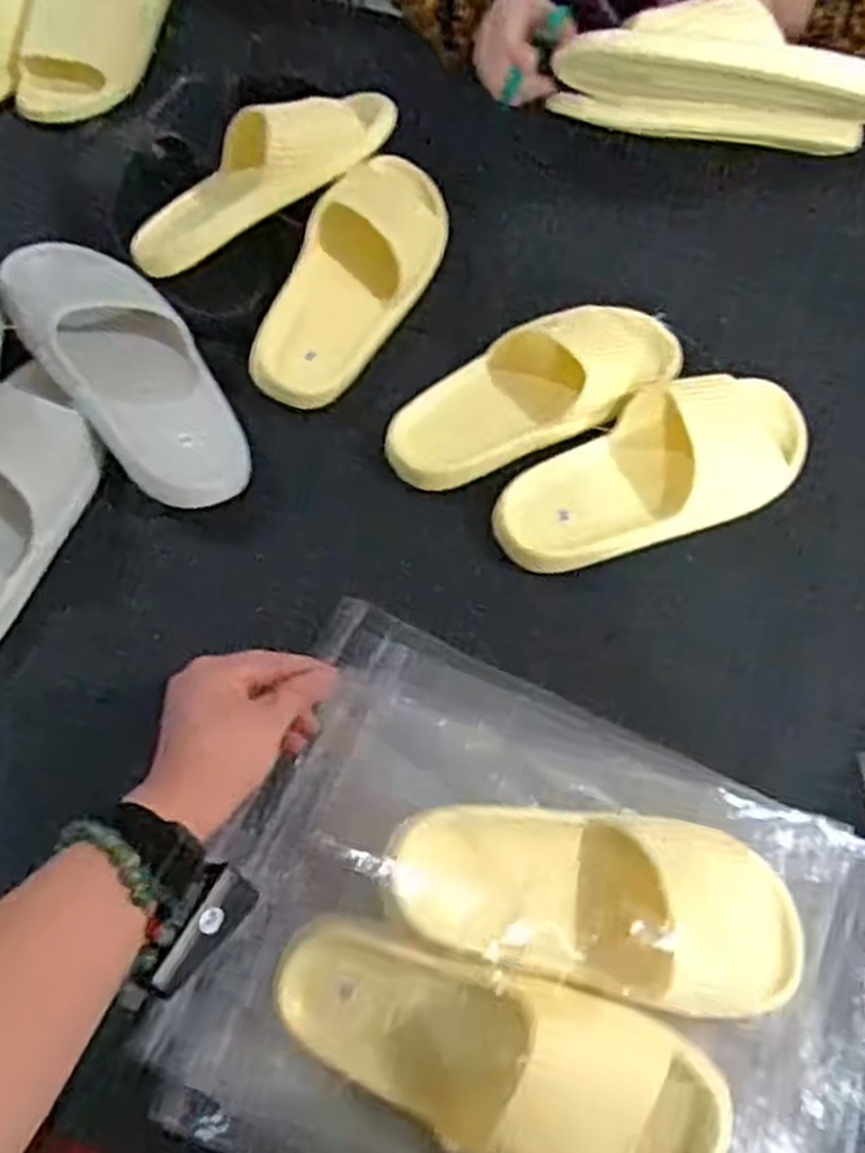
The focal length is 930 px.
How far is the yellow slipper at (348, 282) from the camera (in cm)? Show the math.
Edges: (412, 163), (290, 407)
Physical size parallel to the image plane ≈ 22.7 cm
Size in the image = √((412 − 290)² + (407 − 163)²) = 273 px
Depth = focal length × physical size / size in the image = 930 × 22.7 / 273 = 77.3 cm
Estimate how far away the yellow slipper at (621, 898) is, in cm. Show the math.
Edges: (386, 851), (803, 942)
Physical size parallel to the image plane ≈ 23.6 cm
Size in the image = √((803 − 386)² + (942 − 851)²) = 427 px
Depth = focal length × physical size / size in the image = 930 × 23.6 / 427 = 51.4 cm
